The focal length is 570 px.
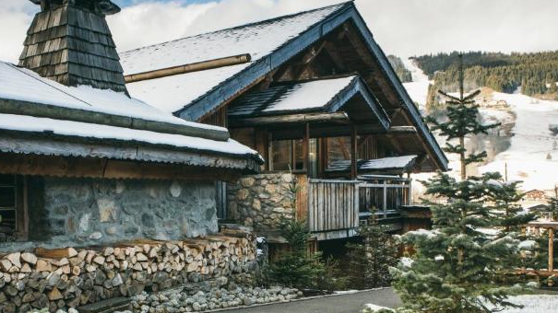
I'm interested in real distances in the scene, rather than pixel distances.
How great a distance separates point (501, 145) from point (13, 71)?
4775 centimetres

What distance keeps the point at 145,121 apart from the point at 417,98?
5666 cm

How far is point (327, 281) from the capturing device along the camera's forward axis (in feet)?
37.2

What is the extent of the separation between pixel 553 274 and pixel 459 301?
5.94 metres

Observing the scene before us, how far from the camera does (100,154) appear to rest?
7.56m

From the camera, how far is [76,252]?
24.2ft

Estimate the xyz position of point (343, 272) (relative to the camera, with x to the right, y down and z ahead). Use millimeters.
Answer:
(1649, 3020, 14860)

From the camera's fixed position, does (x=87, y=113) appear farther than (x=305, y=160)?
No

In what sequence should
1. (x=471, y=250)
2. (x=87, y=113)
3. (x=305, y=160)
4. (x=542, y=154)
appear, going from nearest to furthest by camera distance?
(x=471, y=250)
(x=87, y=113)
(x=305, y=160)
(x=542, y=154)

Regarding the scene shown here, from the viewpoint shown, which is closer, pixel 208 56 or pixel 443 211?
pixel 443 211

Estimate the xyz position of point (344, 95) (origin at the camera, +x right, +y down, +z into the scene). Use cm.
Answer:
(144, -137, 1298)

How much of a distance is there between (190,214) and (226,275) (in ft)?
4.19

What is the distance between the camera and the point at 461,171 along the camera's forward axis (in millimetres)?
5677

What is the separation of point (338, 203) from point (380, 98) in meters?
6.84

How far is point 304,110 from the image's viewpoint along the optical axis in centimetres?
1237

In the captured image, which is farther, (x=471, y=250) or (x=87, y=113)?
(x=87, y=113)

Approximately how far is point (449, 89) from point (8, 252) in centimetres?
5258

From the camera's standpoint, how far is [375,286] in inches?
517

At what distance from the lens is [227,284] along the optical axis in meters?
10.0

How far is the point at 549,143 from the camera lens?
169 feet

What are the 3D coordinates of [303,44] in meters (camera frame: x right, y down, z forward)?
(0.60, -2.82, 14.58)

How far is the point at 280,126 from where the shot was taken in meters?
13.5

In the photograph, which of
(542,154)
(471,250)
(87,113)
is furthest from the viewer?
(542,154)
